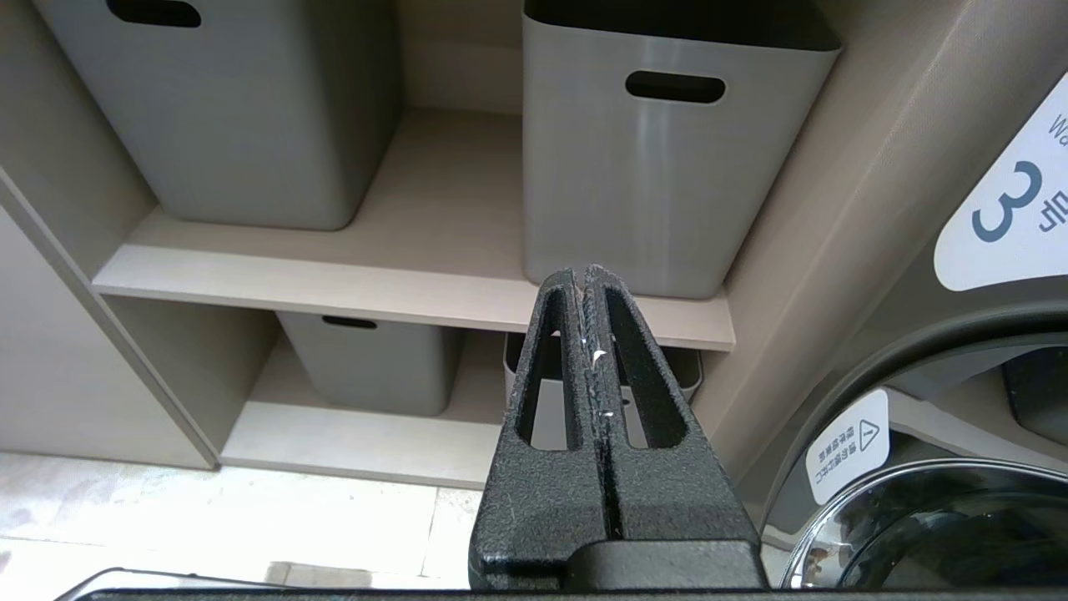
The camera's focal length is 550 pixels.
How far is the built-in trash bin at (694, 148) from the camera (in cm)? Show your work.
Real span ≈ 23.1 cm
Edges: (523, 148), (788, 148)
Apparent span = 788 - 523 = 265 px
Depth = focal length * real span / apparent span = 550 * 23.1 / 265 = 47.9 cm
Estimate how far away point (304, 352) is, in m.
0.84
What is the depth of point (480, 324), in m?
0.60
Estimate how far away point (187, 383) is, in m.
0.79
